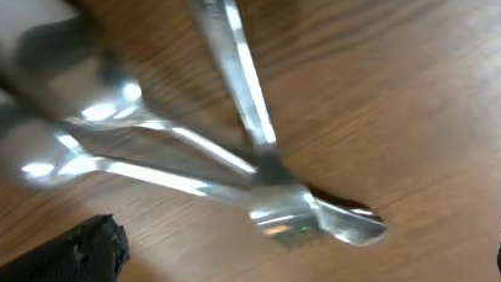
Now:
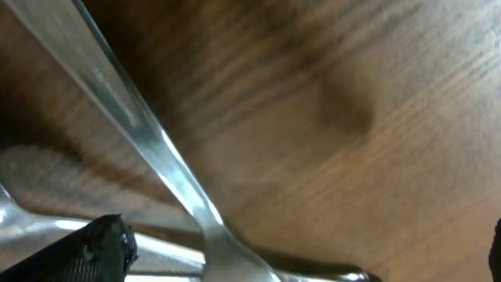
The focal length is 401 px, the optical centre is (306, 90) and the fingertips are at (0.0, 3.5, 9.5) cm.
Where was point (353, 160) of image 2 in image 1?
[380, 112]
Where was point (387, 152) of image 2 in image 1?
[406, 108]
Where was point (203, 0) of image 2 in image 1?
out of view
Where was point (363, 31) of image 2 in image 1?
[406, 9]
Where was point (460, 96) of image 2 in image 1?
[469, 71]
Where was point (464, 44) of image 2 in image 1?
[476, 31]
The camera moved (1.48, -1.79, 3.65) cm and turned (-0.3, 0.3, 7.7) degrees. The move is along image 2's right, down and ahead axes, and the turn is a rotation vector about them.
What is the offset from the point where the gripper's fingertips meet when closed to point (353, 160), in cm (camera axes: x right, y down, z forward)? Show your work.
In image 1: (380, 112)
Lens distortion: small
Without the rotation = (380, 112) rotated by (0.3, -0.3, -7.7) degrees = (380, 100)
Parallax in y = 100 - 160 = -60 px
Pixels from centre = 100 - 90 = 10 px
Depth = (focal length * move down - pixels from centre * move ahead) / parallax = (401 * (-1.79) - 10 * 3.65) / (-60) = (-717.79 - 36.5) / (-60) = -754.29 / (-60) = 12.6 cm
Right of the camera = (x - centre x) * depth / focal length = (353 - 306) * 12.6 / 401 = 1.5 cm
Down from the camera = (y - centre y) * depth / focal length = (160 - 90) * 12.6 / 401 = 2.2 cm
Offset = (right, down, depth) - fingertips = (1.5, 2.2, 12.6) - (0.0, 3.5, 9.5) = (1.5, -1.3, 3.1) cm
Is that point where the fingertips would close? no
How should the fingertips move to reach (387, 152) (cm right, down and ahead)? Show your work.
In image 1: (406, 108)
Lens distortion: small
Without the rotation = (406, 108) rotated by (0.3, -0.3, -7.7) degrees = (405, 92)
Parallax in y = 92 - 152 = -60 px
Pixels from centre = 92 - 90 = 2 px
Depth = (focal length * move down - pixels from centre * move ahead) / parallax = (401 * (-1.79) - 2 * 3.65) / (-60) = (-717.79 - 7.3) / (-60) = -725.09 / (-60) = 12.1 cm
Right of the camera = (x - centre x) * depth / focal length = (387 - 306) * 12.1 / 401 = 2.4 cm
Down from the camera = (y - centre y) * depth / focal length = (152 - 90) * 12.1 / 401 = 1.9 cm
Offset = (right, down, depth) - fingertips = (2.4, 1.9, 12.1) - (0.0, 3.5, 9.5) = (2.4, -1.6, 2.6) cm
Is that point where the fingertips would close? no
